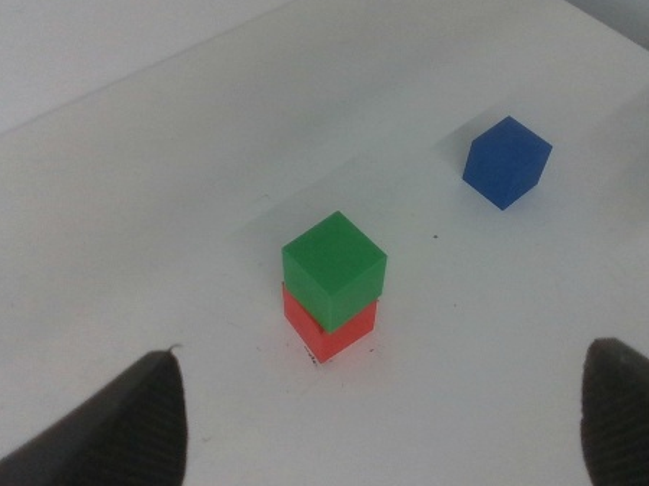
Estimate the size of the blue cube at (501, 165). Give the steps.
Actual span ≈ 6.7 cm
Opposite edges: (481, 192), (529, 130)
Apparent span = √((529 - 481)² + (192 - 130)²) = 78 px
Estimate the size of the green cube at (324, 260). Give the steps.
Actual span ≈ 6.7 cm
Opposite edges: (301, 235), (367, 304)
Apparent span = √((367 - 301)² + (304 - 235)²) = 95 px
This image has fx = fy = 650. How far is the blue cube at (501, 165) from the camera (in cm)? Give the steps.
Distance = focal length · actual span / apparent span = 650 · 6.7 / 78 = 55.8 cm
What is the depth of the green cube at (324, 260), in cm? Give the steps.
Distance = focal length · actual span / apparent span = 650 · 6.7 / 95 = 45.8 cm
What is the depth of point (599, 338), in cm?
50.9
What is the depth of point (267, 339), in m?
0.499
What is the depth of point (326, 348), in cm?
47.3
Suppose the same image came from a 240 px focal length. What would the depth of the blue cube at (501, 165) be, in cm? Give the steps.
Distance = focal length · actual span / apparent span = 240 · 6.7 / 78 = 20.6 cm
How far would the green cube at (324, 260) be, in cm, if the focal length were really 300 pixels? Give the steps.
Distance = focal length · actual span / apparent span = 300 · 6.7 / 95 = 21.2 cm
